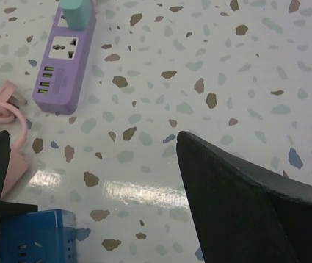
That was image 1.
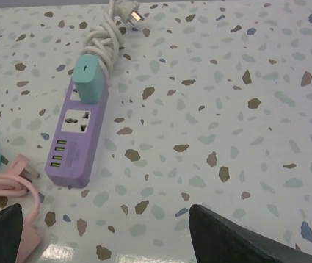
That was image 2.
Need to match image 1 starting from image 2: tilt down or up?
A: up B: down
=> B
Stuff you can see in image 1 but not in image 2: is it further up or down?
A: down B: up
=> A
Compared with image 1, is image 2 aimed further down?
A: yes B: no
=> B
